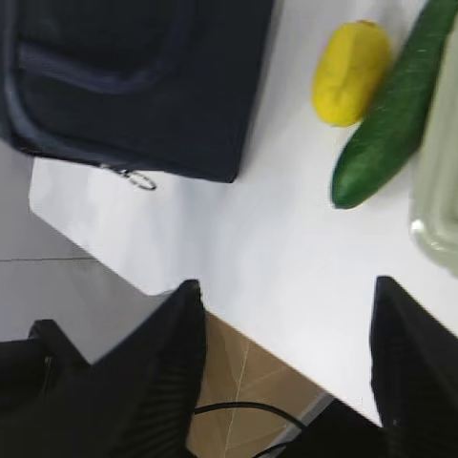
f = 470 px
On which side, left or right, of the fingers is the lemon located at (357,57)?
Right
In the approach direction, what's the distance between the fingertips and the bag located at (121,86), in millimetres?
217 mm
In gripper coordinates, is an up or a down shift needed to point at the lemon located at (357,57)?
Up
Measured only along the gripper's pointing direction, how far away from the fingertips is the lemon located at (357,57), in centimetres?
20.7 cm
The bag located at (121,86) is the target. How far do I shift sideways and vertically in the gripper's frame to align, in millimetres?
102 mm to the left and 21 mm up
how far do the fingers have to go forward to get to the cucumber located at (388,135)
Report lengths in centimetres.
16.8 cm
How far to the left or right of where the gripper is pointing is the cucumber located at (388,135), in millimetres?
65 mm to the right
